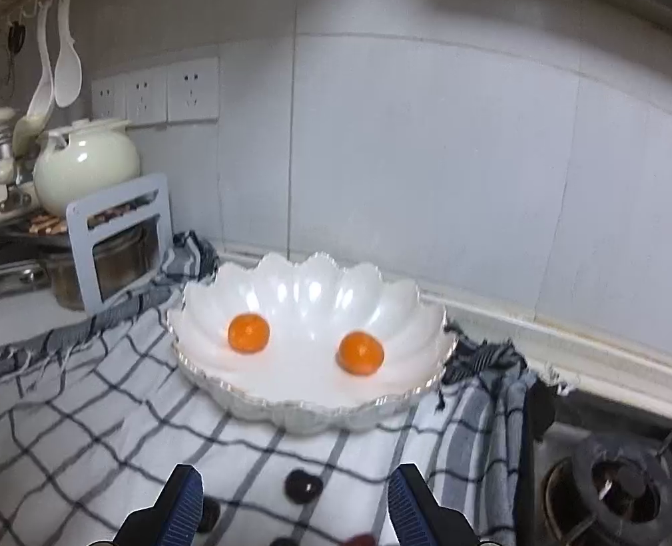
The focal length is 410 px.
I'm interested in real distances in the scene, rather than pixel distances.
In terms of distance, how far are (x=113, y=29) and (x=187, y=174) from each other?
0.973 feet

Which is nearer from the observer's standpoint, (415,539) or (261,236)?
(415,539)

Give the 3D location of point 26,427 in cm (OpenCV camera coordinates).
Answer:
(-29.9, 13.4, 29.2)

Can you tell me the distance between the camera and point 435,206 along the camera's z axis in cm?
48.3

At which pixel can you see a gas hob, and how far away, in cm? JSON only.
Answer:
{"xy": [616, 503], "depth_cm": 23.1}

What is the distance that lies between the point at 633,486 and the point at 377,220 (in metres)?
0.406

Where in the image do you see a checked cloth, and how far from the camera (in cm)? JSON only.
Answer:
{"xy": [76, 437], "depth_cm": 29.6}

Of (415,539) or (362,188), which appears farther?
(362,188)

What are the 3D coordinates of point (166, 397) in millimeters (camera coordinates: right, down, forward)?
(-162, 115, 354)

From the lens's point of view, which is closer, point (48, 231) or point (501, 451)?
point (501, 451)

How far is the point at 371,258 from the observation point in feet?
1.754

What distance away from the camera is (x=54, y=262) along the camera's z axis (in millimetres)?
453

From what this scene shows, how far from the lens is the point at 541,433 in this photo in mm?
319

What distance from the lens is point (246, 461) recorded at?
0.301 meters

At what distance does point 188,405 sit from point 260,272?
197 mm

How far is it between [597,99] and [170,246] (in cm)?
60.8

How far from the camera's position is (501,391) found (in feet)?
1.194

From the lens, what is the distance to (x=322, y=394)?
1.238ft

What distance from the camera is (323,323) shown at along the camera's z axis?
0.492m

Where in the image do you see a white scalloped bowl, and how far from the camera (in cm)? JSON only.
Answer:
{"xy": [310, 410], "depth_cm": 27.2}
